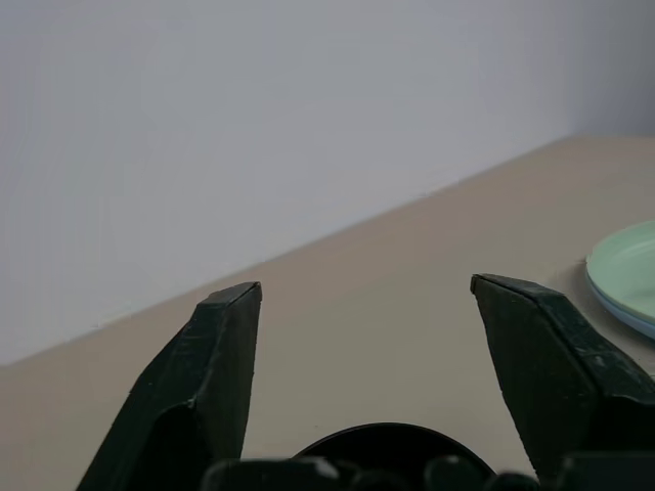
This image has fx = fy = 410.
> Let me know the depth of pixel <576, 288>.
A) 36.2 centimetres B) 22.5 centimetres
A
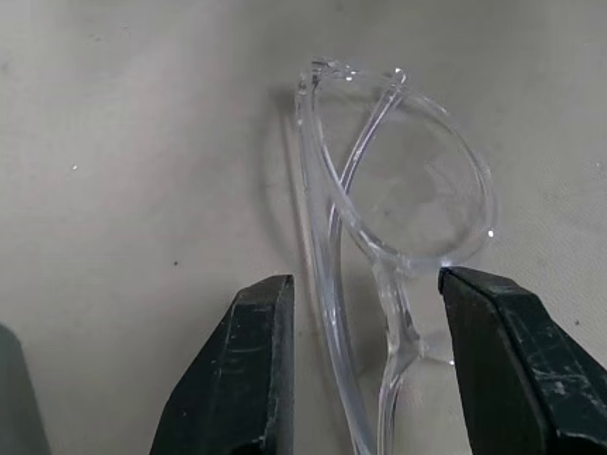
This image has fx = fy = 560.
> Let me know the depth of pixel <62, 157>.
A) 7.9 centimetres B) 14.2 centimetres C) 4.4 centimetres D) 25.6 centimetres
B
